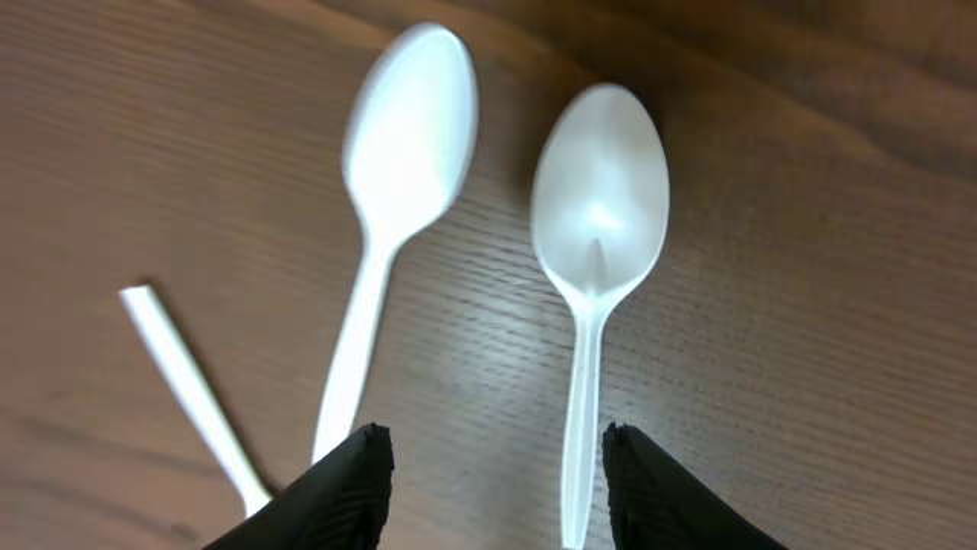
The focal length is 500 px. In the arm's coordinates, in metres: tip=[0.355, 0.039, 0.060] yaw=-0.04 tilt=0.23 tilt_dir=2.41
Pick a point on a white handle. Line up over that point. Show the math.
White handle: at (157, 330)
Going straight down, the gripper lands at: (528, 311)
Error right in the picture ≈ -0.148 m
Error up in the picture ≈ -0.022 m
Picture right, in the arm's axes = (cos(yaw), sin(yaw)) = (cos(-0.04), sin(-0.04)) = (0.999, -0.040)
Picture up, in the arm's axes = (-sin(yaw), cos(yaw)) = (0.040, 0.999)
Move = error right × picture right + error up × picture up = -0.148 × (0.999, -0.040) + (-0.022) × (0.040, 0.999) = (-0.149, -0.016) m
Target = tip + move = (0.355, 0.039) + (-0.149, -0.016) = (0.206, 0.023) m
Distance to move = √((-0.149)² + (-0.016)²) = 0.150 m
Lined up already (within 0.02 m)? 0.150 ≥ 0.02, so no
